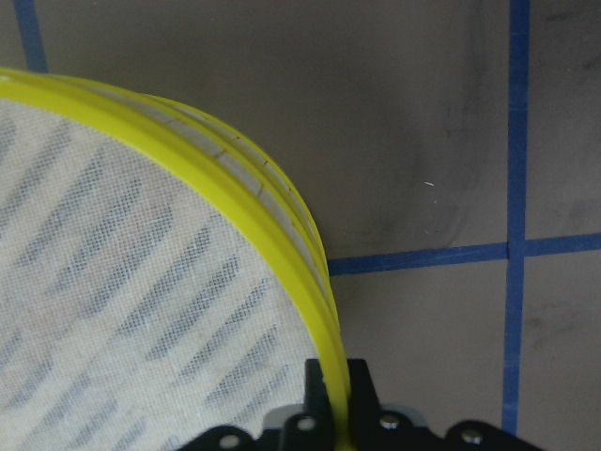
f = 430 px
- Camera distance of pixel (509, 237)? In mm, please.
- 241 mm
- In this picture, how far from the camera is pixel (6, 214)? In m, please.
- 0.156 m
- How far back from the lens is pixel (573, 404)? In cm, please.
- 27.0 cm
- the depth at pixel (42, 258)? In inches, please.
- 6.4 in
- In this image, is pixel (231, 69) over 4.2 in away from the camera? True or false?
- true
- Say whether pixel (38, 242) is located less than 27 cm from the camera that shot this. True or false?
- true
